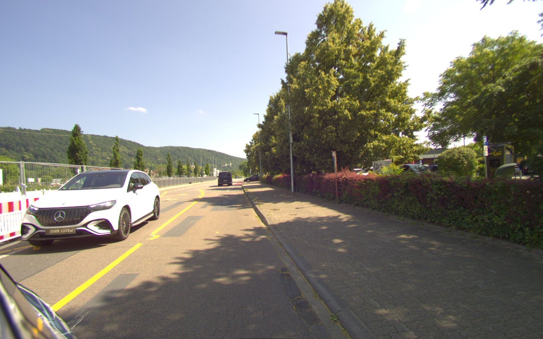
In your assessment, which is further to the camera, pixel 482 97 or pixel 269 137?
pixel 269 137

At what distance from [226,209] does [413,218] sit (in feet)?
24.5

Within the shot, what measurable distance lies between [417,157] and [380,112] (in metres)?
4.51

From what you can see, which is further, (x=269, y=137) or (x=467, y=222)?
(x=269, y=137)

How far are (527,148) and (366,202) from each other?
585 inches

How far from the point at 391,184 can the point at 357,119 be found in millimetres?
6764

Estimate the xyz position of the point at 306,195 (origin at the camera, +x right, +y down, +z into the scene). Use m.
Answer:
(2.13, 1.43, 15.31)

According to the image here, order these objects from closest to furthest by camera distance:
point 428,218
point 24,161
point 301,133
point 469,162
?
point 428,218 < point 24,161 < point 469,162 < point 301,133

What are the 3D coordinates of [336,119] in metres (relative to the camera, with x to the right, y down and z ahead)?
(3.62, -2.48, 14.79)

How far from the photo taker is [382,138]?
47.5 ft

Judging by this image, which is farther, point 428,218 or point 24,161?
point 24,161

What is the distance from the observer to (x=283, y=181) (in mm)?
22497

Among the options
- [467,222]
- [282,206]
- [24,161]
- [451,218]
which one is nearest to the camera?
[467,222]

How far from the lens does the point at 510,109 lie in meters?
17.3

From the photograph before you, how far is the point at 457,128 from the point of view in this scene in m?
21.7

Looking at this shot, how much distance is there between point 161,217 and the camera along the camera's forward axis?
1008cm

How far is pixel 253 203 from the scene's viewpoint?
44.5 ft

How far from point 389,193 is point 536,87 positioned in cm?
1698

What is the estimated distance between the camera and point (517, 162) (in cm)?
1164

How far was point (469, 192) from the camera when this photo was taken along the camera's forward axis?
17.5ft

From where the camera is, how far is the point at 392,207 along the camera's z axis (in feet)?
25.8

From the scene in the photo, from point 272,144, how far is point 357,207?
1929 cm

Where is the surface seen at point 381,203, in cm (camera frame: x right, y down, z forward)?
(337, 101, 835)
